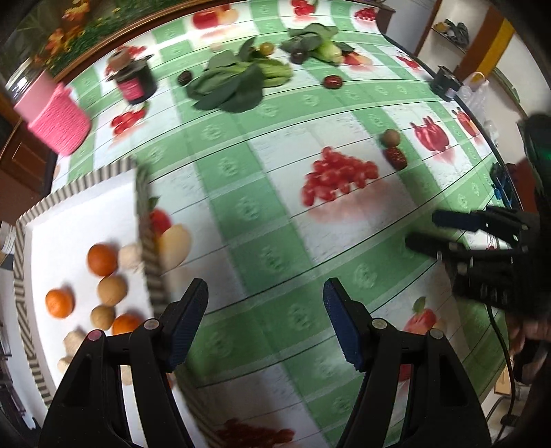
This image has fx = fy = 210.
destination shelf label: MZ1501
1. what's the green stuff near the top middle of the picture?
leafy greens
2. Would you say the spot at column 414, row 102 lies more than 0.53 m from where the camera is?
no
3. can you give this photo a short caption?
robot grippers over a kitchen-style table
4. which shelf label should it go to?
MZ1501
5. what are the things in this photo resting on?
a table with a patterned cloth
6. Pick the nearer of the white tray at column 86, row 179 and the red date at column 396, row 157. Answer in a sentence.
The white tray is closest.
